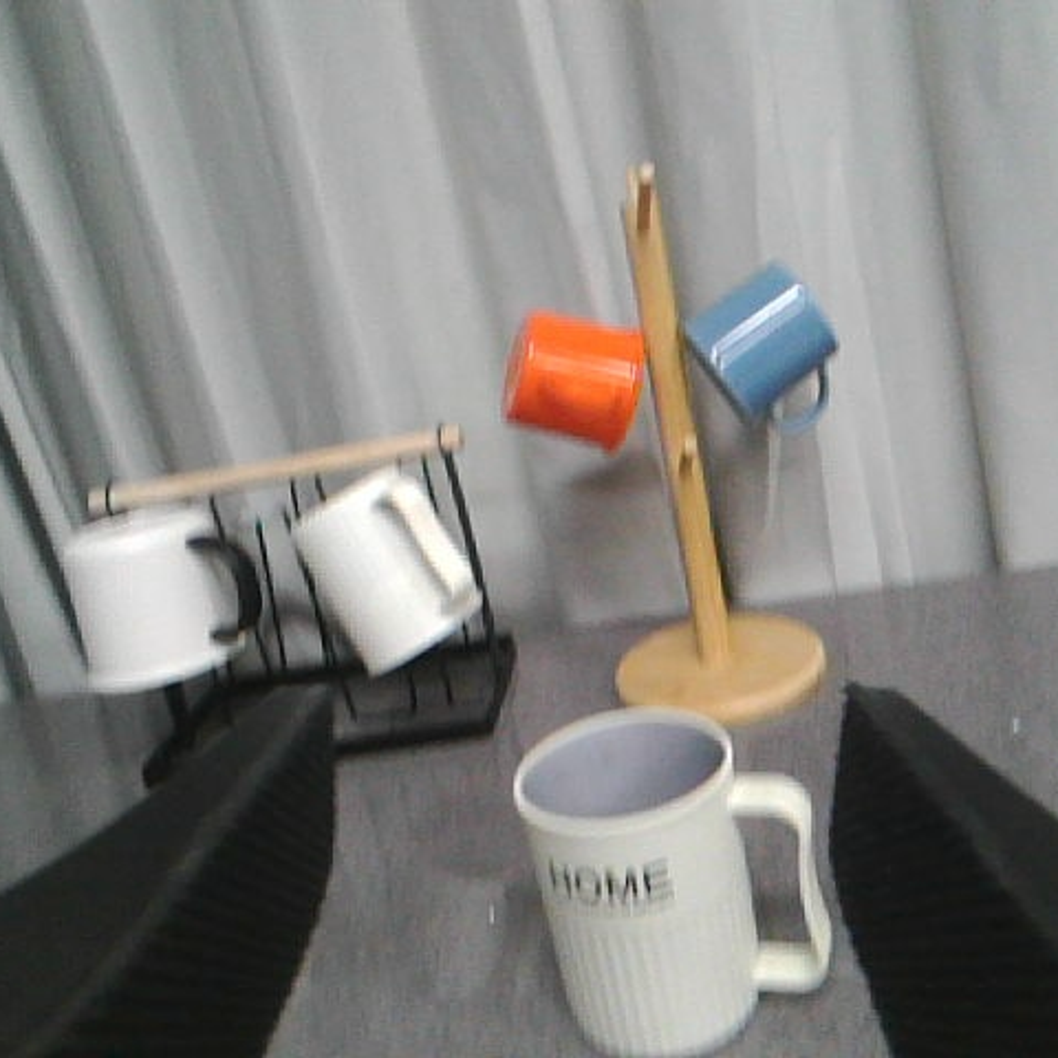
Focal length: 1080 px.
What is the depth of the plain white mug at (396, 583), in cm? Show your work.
True span ≈ 10.7 cm
Edge pixels: (341, 491), (433, 644)
Span in pixels = √((433 − 341)² + (644 − 491)²) = 179 px
Distance from the camera = focal length × true span / span in pixels = 1080 × 10.7 / 179 = 64.6 cm
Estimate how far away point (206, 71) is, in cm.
75.9
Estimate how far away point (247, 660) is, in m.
0.830
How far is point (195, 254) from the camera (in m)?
0.805
